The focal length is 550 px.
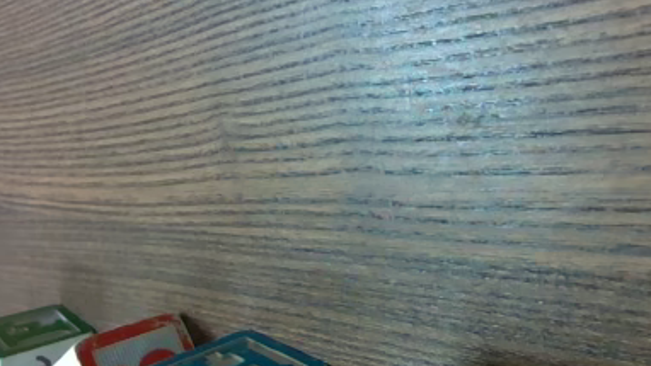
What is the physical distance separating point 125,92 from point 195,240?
2.00 inches

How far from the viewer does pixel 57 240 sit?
0.714 ft

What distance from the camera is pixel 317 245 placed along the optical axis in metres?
0.122

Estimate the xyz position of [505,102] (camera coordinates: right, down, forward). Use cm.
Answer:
(3.0, -1.3, 8.8)

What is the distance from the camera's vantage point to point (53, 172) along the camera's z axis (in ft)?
0.699

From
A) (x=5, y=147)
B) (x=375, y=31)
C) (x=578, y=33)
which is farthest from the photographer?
(x=5, y=147)

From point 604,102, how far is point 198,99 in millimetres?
101

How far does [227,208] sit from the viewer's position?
14.3 centimetres

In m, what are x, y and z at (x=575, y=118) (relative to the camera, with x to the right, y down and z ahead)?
(0.038, -0.010, 0.080)

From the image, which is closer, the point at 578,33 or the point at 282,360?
the point at 578,33

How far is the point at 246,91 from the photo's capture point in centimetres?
13.4

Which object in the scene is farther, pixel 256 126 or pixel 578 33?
pixel 256 126

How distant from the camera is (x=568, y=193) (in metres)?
0.082

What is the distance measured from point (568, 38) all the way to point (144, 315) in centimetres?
14.9

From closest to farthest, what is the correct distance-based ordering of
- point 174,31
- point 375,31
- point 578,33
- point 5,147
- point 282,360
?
point 578,33 < point 375,31 < point 282,360 < point 174,31 < point 5,147

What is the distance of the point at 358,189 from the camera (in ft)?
0.368

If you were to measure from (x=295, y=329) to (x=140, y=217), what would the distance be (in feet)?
0.226

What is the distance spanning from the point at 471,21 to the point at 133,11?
4.25 inches

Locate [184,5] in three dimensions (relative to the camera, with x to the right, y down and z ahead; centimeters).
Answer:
(-3.4, -4.4, 14.7)

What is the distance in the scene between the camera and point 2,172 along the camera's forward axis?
0.811ft

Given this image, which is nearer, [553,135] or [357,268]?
[553,135]

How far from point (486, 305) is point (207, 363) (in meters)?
0.064

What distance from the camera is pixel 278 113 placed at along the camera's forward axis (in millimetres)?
126
